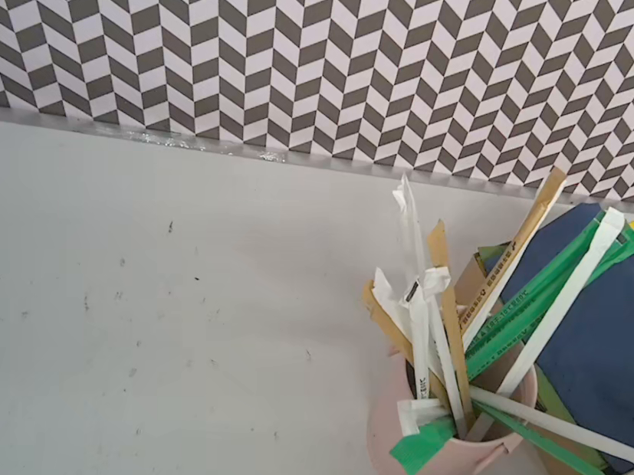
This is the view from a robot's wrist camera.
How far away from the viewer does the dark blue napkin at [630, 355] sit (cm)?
39.6 cm
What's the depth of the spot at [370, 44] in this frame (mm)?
494 mm
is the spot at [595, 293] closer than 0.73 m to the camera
yep
